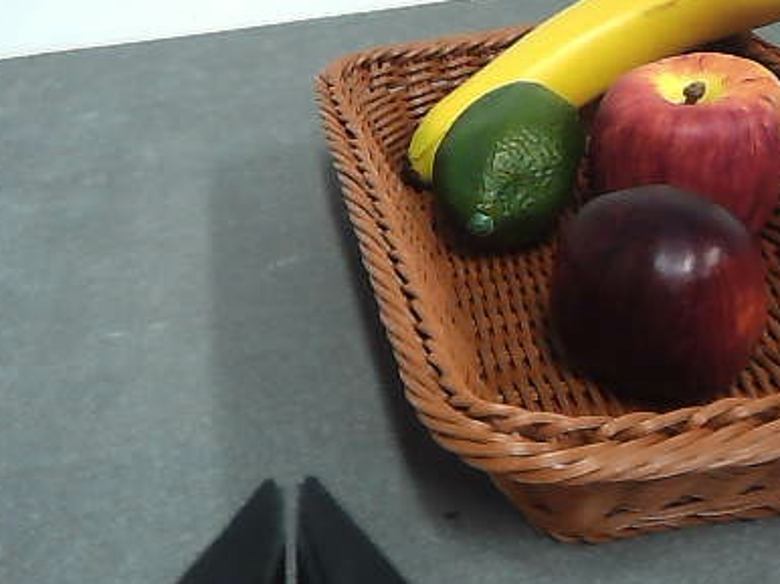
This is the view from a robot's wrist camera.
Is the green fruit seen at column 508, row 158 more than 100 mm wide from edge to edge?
No
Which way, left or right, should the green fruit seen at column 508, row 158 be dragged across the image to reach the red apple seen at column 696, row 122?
Right
